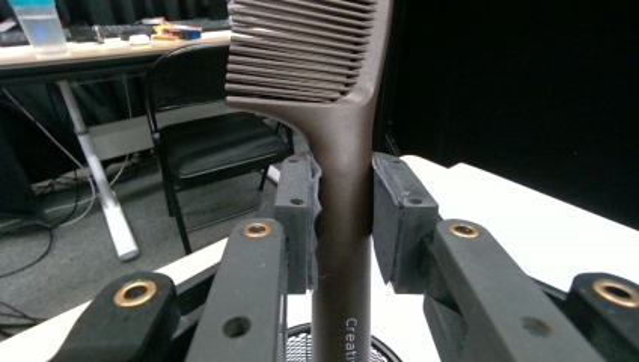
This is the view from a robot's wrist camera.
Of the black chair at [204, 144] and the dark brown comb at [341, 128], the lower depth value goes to the dark brown comb.
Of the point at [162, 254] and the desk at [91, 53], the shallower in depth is the desk at [91, 53].
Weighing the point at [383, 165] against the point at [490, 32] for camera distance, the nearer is the point at [383, 165].
